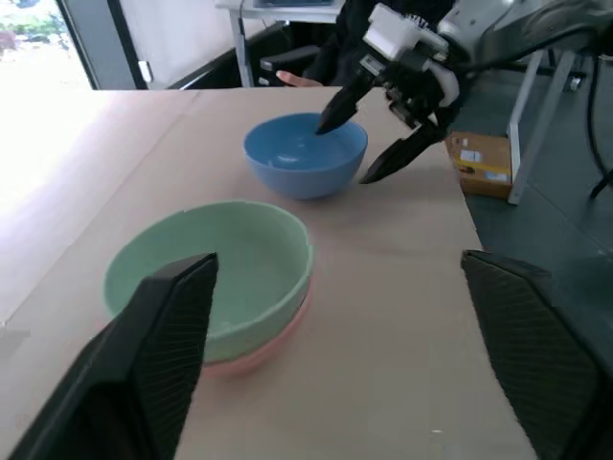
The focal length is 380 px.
How far from the camera would you say the point at x=530, y=388 is? I need it in inches. Tell me briefly. Looks like 2.9 inches.
Which is at less depth: the point at x=141, y=199 or the point at x=192, y=287? Tell me briefly. The point at x=192, y=287, it seems.
From where this photo was taken, how far away is the point at x=37, y=380? I need it in inches. Answer in a sentence. I'd say 10.3 inches.
What distance is the point at x=227, y=191 from the camera at? I need it in inches. Tell me briefly. 16.6 inches or so.
